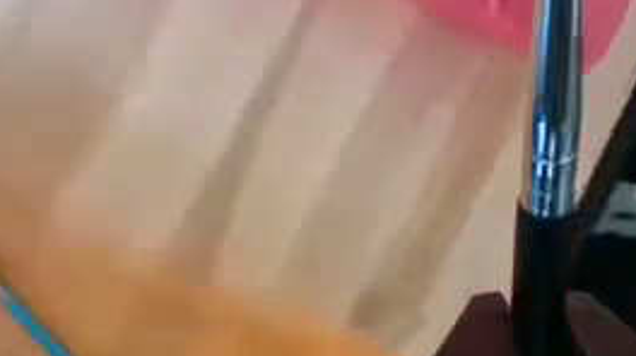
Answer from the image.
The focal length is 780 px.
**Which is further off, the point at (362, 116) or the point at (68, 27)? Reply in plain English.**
It's the point at (362, 116).

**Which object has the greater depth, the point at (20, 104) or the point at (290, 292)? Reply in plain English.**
The point at (290, 292), it's more distant.

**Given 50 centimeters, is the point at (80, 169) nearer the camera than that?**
yes

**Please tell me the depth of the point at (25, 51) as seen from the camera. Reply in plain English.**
I'd say 28.7 centimeters.

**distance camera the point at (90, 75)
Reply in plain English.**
I'd say 29.8 centimeters.

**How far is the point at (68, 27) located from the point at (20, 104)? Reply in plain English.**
About 3.1 centimeters apart.

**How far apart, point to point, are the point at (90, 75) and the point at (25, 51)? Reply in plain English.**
Roughly 2.2 centimeters.

